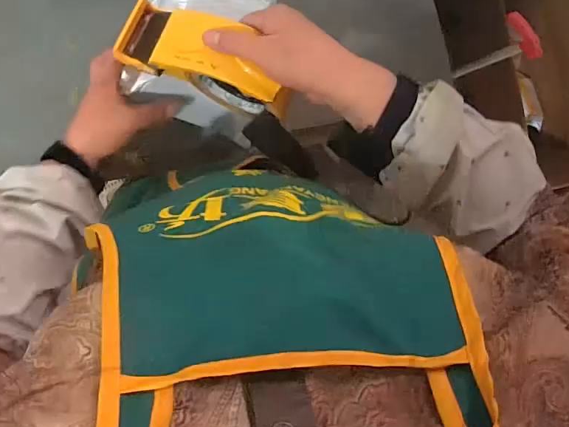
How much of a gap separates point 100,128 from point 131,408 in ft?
0.990

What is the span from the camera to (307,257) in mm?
246

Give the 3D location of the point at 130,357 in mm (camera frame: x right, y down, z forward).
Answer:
(-67, 69, 195)

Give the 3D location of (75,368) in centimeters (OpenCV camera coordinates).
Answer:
(-9.7, 8.0, 19.7)

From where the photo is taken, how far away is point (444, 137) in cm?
32.5

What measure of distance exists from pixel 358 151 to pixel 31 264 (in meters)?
0.315

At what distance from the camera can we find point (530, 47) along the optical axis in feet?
2.287

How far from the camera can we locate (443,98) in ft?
1.107

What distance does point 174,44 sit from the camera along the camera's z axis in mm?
379

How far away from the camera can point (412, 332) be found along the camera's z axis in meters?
0.208

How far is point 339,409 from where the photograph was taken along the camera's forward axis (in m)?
0.180

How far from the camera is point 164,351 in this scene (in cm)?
19.8

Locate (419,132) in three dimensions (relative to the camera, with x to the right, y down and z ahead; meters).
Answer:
(0.104, -0.055, 0.327)

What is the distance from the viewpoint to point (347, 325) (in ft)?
0.694
